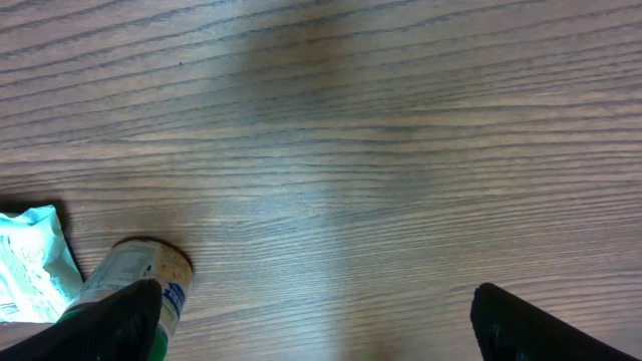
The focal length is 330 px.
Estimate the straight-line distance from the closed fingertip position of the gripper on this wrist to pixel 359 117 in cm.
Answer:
12.9

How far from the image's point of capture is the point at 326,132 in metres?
0.203

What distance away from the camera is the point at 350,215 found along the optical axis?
236mm

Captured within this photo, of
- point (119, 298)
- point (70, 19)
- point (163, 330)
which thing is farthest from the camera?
point (163, 330)

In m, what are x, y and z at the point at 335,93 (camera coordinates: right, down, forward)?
(0.010, -0.050, 0.191)

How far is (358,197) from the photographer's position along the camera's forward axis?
229 mm

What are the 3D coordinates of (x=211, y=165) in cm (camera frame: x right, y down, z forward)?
(-7.0, -0.9, 21.2)

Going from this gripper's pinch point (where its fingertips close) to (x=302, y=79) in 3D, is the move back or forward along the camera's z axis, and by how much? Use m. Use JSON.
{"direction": "forward", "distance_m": 0.091}

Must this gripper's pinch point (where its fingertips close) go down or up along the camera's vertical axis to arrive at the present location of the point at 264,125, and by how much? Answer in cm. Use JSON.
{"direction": "up", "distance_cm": 6.8}

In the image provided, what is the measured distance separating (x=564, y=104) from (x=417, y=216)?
0.375 ft

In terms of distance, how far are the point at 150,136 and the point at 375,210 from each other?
157 millimetres

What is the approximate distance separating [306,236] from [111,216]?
0.140 metres

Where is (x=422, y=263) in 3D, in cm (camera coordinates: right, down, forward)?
(8.5, 6.8, 26.3)

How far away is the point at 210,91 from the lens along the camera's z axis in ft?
0.616

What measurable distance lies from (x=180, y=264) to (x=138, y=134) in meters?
0.100

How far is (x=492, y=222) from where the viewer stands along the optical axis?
24.4 centimetres

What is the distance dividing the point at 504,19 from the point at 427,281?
0.656 ft

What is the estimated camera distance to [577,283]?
281mm

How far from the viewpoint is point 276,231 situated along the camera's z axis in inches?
9.52

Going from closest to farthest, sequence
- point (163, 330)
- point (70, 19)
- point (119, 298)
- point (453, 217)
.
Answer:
point (119, 298)
point (70, 19)
point (163, 330)
point (453, 217)

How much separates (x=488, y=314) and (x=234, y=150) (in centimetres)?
16.5

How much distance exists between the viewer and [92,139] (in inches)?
7.90

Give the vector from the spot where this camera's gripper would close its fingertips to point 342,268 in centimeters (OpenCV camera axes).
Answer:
(2.0, 3.7, 16.8)

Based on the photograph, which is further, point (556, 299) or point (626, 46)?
point (556, 299)

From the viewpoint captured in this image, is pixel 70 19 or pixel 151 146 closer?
pixel 70 19

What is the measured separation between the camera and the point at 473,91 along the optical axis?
0.193 meters
